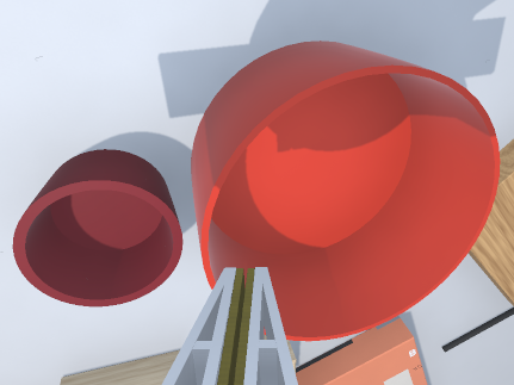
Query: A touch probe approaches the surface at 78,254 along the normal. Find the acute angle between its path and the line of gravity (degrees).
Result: ~84°
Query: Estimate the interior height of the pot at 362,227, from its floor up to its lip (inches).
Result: ~2 inches
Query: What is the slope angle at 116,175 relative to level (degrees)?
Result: ~86°
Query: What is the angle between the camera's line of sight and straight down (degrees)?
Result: ~33°
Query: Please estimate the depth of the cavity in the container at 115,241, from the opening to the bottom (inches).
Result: ~1 inch
